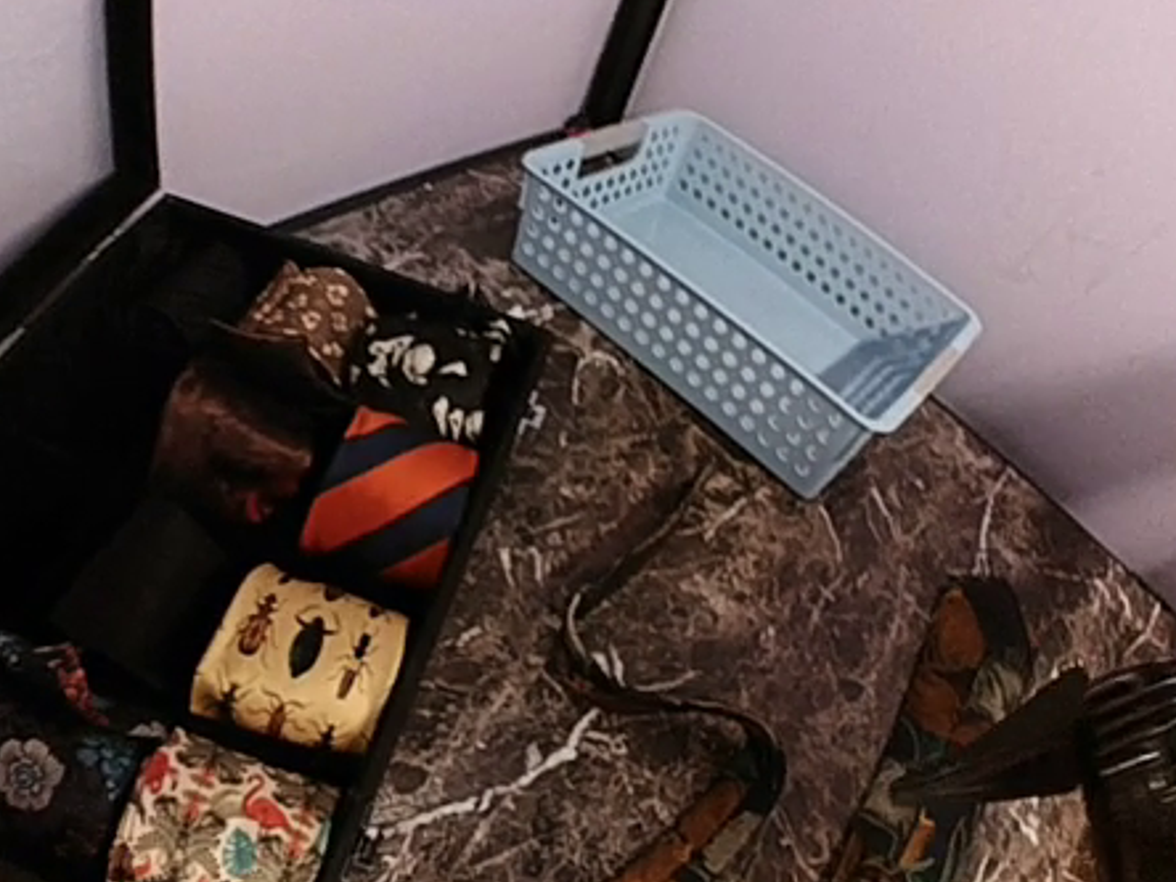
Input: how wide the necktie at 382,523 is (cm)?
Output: 6.0 cm
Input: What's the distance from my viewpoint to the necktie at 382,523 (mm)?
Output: 381 mm
